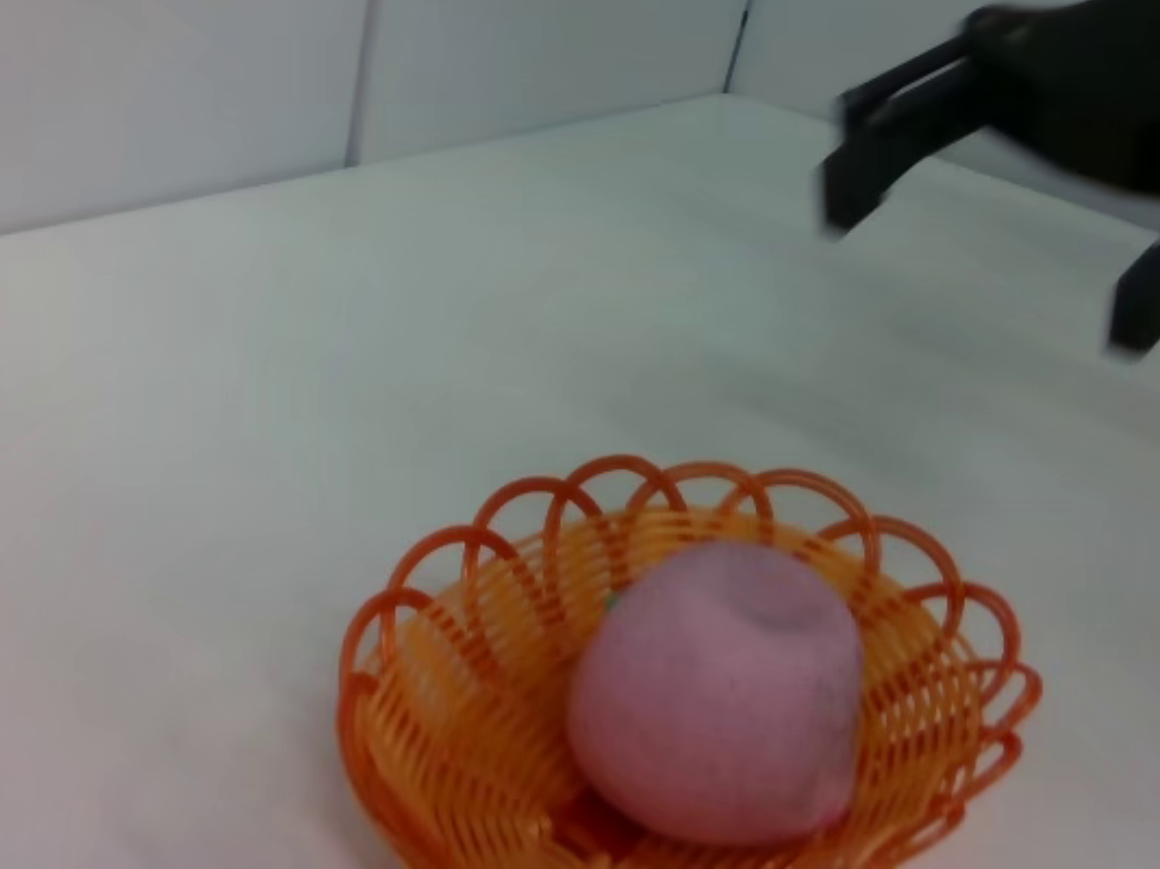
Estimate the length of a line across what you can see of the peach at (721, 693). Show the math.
True span ~ 5.9 cm
Opposite edges: (571, 683), (862, 703)
Apparent span = sqrt((862 - 571)**2 + (703 - 683)**2) = 292 px
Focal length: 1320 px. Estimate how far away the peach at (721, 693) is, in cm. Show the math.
Depth = focal length * true span / apparent span = 1320 * 5.9 / 292 = 26.7 cm
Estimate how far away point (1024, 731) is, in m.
0.337
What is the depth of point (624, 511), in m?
0.338
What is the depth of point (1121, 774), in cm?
33.0
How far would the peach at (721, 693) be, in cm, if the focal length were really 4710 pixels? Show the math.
Depth = focal length * true span / apparent span = 4710 * 5.9 / 292 = 95.2 cm
